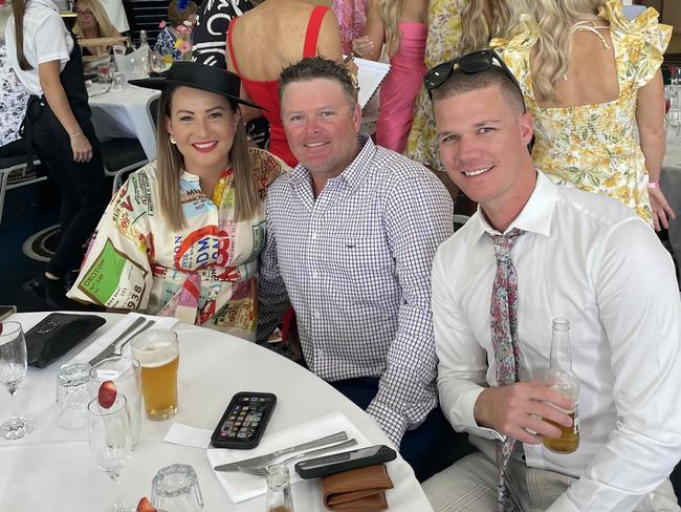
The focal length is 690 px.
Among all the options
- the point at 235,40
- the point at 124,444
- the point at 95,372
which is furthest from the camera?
the point at 235,40

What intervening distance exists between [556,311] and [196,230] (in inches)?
43.6

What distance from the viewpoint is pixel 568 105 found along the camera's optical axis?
2.18m

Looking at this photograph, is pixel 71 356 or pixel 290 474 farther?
pixel 71 356

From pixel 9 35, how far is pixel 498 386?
3.17 metres

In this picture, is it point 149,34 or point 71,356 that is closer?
point 71,356

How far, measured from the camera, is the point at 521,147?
149 centimetres

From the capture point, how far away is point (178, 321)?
5.65 feet

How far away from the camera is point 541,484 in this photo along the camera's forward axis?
59.1 inches

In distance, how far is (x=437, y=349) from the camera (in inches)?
65.7

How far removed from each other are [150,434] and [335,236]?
78 centimetres

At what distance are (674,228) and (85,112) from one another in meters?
2.98

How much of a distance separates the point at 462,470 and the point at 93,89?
4.20 m

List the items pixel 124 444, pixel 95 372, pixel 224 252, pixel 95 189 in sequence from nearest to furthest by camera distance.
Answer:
pixel 124 444 → pixel 95 372 → pixel 224 252 → pixel 95 189

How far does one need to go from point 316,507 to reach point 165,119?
138 cm

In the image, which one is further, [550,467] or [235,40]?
[235,40]

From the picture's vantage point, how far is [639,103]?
7.43ft

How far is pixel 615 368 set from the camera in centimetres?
133

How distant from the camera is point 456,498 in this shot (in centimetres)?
154

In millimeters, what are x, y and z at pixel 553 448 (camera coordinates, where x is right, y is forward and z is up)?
(416, 1354, -375)

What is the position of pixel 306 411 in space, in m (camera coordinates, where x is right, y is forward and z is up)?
(-0.07, 1.34, -0.30)

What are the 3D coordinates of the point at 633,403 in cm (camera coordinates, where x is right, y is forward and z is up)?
(55, 129, -27)

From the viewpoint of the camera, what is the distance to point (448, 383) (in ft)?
5.28
